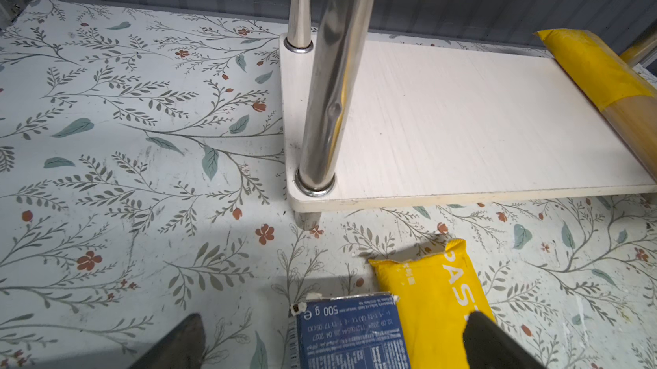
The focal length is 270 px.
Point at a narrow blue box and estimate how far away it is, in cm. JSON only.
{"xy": [351, 363], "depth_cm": 16.4}
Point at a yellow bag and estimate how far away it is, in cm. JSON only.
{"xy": [435, 283], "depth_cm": 20.5}
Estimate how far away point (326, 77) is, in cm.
12.0
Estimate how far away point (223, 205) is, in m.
0.239
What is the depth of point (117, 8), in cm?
35.9
